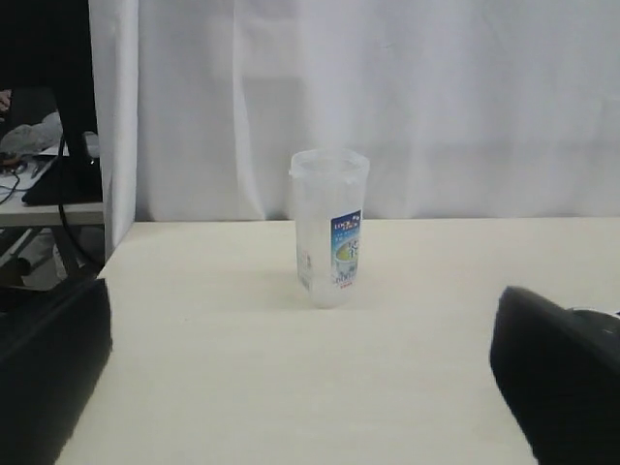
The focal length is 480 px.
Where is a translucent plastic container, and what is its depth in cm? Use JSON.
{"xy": [330, 178], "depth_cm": 46.7}
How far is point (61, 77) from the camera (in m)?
0.734
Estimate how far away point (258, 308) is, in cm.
54.4
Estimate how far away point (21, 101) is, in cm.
105.7
